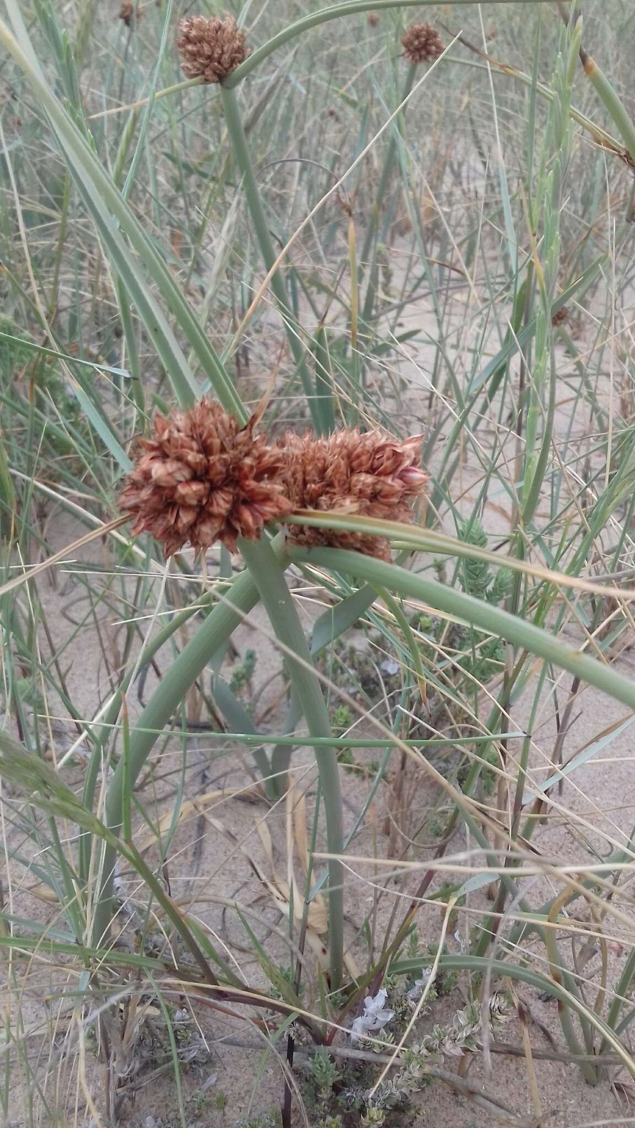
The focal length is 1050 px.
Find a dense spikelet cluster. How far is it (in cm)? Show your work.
Pixel: (264, 482)
Edge pixels: (127, 480), (425, 484)
Apparent size = sqrt((425 - 127)^2 + (484 - 480)^2) = 298 px
Real size ≈ 4.2 cm
Distance from the camera = focal length * real size / apparent size = 1050 * 4.2 / 298 = 14.8 cm
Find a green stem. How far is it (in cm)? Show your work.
Pixel: (315, 726)
Edge pixels: (264, 541), (339, 983)
Apparent size = sqrt((339 - 264)^2 + (983 - 541)^2) = 448 px
Real size ≈ 7.6 cm
Distance from the camera = focal length * real size / apparent size = 1050 * 7.6 / 448 = 17.8 cm
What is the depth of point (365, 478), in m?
0.150
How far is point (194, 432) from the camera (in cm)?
14.5
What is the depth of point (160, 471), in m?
0.140
